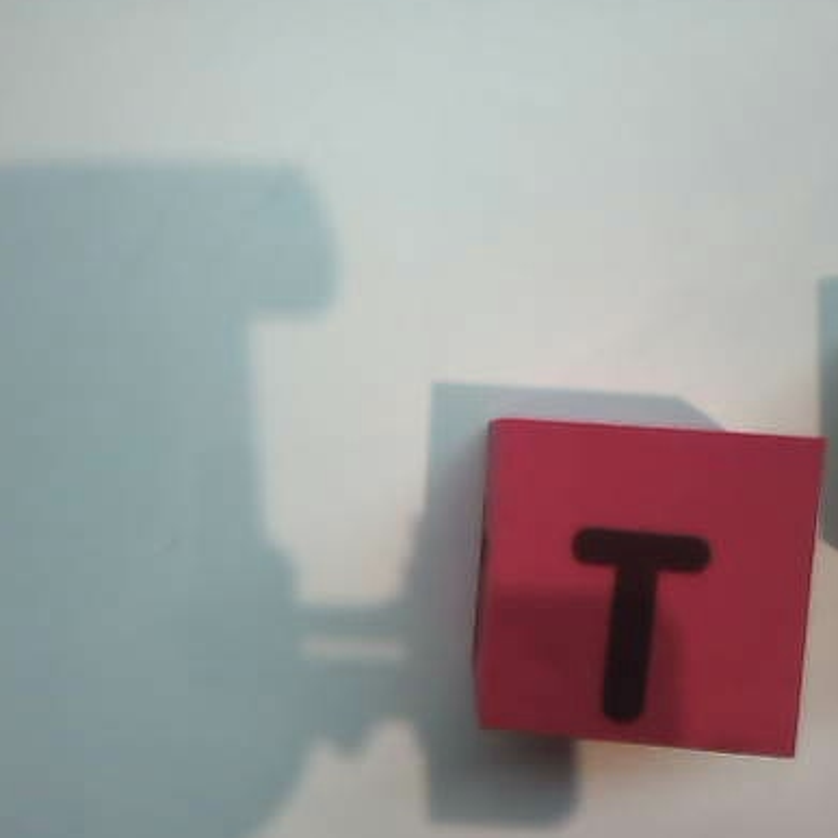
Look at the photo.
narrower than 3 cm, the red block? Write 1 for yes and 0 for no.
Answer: 0
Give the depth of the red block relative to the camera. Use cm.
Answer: 15.2 cm
